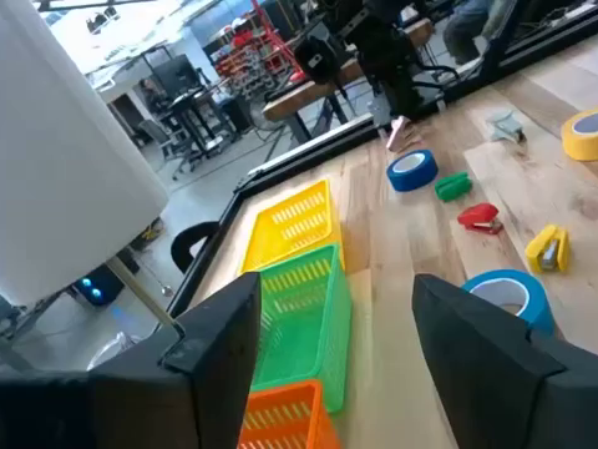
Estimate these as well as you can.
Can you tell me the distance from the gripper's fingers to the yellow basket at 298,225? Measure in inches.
My estimate: 17.3 inches.
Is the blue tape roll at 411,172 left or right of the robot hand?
Right, no doubt.
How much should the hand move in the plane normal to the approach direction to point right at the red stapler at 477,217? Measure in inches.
Aligning the claw with the red stapler at 477,217 in gripper coordinates takes 5.7 inches to the right and 2.4 inches down.
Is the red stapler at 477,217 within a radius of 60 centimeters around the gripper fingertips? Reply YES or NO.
YES
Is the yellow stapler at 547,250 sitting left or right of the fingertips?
The yellow stapler at 547,250? right.
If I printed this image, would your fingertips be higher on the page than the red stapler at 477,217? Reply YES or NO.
NO.
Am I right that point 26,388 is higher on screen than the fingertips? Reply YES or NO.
NO.
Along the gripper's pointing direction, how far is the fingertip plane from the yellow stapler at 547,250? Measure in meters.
0.183 meters more.
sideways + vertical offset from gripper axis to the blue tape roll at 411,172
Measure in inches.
The gripper should go 4.6 inches to the right and 2.0 inches down.
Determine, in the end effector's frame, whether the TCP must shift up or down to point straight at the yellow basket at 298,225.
In the gripper's frame, the vertical direction toward the yellow basket at 298,225 is down.
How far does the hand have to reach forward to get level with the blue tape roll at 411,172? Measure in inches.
The blue tape roll at 411,172 is 15.6 inches ahead.
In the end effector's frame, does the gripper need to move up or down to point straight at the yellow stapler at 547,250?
To aim directly at the yellow stapler at 547,250, the end effector must shift, in its own frame, down.
